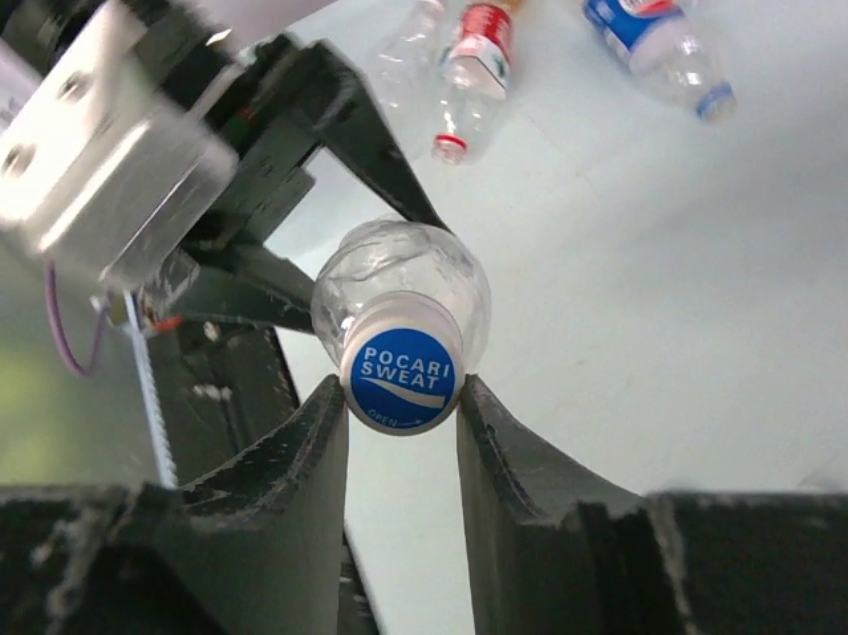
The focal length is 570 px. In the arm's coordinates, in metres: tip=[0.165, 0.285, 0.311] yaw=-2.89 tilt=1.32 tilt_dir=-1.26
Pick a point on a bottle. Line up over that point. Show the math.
Bottle: pixel (414, 369)
Where the gripper would land: (402, 385)
Offset right in the picture ≈ 0.007 m
Offset up in the picture ≈ -0.003 m
Picture right, in the arm's axes = (cos(yaw), sin(yaw)) = (cos(-2.89), sin(-2.89)) = (-0.969, -0.249)
Picture up, in the arm's axes = (-sin(yaw), cos(yaw)) = (0.249, -0.969)
Move = offset right × picture right + offset up × picture up = 0.007 × (-0.969, -0.249) + (-0.003) × (0.249, -0.969) = (-0.008, 0.001) m
Goal = tip + move = (0.165, 0.285) + (-0.008, 0.001) = (0.157, 0.286) m
Distance to move = √((-0.008)² + 0.001²) = 0.008 m
Already lined up (within 0.02 m)? 0.008 < 0.02, so yes
